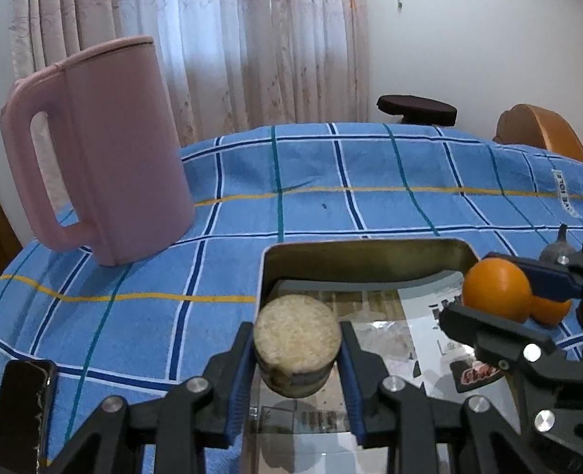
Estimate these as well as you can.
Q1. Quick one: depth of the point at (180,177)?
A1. 28.9 centimeters

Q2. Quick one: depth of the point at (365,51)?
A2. 195.9 centimeters

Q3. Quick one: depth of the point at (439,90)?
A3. 199.1 centimeters

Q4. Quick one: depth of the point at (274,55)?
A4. 116.4 centimeters

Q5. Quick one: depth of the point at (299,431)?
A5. 12.9 centimeters

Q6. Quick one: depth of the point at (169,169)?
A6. 26.7 centimeters

